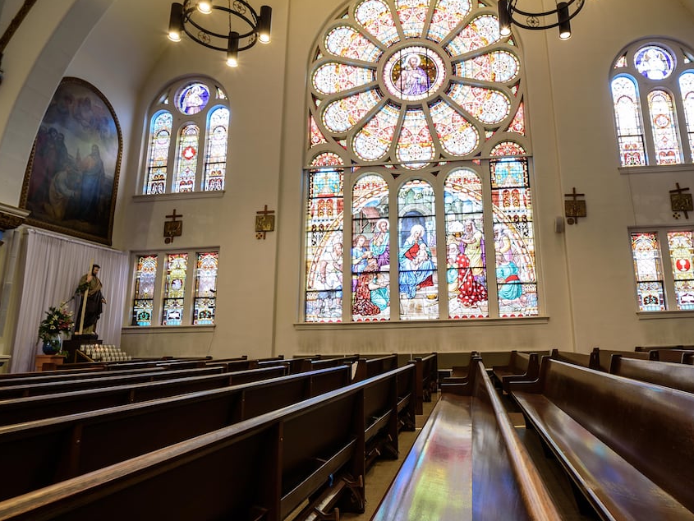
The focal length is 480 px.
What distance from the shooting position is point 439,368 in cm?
805

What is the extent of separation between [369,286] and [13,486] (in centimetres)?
764

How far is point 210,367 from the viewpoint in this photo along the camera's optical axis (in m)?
4.46

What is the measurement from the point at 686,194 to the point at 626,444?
7821 mm

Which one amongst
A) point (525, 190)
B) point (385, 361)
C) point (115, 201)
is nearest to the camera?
point (385, 361)

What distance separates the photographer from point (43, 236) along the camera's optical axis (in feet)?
28.4

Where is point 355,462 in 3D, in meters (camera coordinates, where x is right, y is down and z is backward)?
(0.07, 1.00, -2.55)

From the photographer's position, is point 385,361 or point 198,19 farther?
point 198,19

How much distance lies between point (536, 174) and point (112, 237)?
7.98 meters

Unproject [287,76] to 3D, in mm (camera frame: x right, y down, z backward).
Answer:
(-1099, -3676, -9642)

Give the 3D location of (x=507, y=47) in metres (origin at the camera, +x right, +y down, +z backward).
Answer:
(3.21, -4.23, -8.88)

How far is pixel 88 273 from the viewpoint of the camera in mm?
9248

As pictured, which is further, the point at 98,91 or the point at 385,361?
the point at 98,91

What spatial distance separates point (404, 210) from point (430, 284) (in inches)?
58.4

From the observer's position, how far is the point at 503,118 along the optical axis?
869 cm

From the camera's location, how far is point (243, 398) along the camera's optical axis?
7.48ft

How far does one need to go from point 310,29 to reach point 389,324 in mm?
6089

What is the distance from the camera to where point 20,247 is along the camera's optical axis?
836 centimetres

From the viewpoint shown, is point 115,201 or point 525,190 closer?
point 525,190

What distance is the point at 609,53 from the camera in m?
8.11

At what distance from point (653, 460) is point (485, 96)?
8720mm

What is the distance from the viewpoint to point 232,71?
987cm

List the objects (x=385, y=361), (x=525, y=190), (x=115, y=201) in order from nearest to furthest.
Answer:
(x=385, y=361) < (x=525, y=190) < (x=115, y=201)
